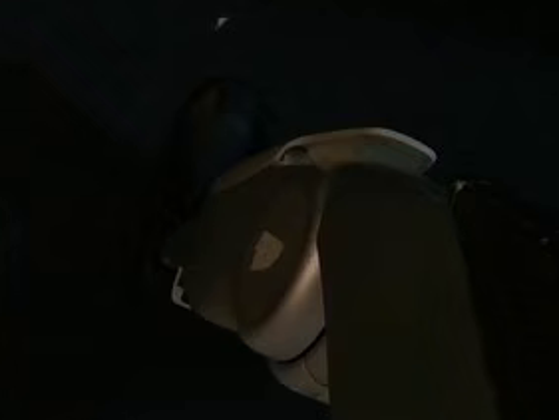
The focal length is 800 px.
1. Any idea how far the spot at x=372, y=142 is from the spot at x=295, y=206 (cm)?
3.8 cm
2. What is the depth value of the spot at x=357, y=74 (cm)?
63.4 cm
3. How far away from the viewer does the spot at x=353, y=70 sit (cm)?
63.2 cm
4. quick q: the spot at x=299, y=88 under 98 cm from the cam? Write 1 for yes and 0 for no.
1
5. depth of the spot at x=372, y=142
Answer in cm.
31.0 cm
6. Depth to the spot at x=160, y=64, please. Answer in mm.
583 mm
